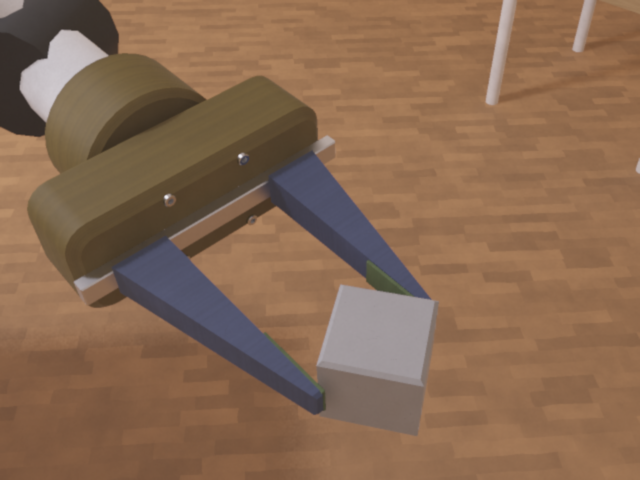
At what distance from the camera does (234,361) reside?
0.828ft

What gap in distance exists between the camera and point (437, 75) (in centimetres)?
184.2

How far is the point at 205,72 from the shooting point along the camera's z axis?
1843 millimetres

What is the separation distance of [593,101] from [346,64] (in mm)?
600

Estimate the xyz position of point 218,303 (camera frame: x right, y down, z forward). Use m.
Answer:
(-0.035, 0.022, 0.256)

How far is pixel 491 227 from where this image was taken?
1.406 m

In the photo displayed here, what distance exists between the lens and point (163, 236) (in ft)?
0.923

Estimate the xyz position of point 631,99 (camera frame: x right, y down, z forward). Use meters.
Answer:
(0.734, -0.331, 1.763)

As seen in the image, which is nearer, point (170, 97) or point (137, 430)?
point (170, 97)

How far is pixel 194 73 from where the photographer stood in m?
1.839

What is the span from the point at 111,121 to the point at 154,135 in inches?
0.67

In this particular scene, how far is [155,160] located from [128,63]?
5.5 cm

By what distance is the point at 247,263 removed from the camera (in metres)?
1.326

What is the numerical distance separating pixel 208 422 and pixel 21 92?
0.792 meters

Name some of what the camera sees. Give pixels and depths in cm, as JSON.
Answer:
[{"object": "cube", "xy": [377, 359], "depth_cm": 22.7}]

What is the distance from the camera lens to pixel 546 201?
1467 mm

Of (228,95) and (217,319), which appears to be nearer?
(217,319)

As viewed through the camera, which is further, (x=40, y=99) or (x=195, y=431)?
(x=195, y=431)
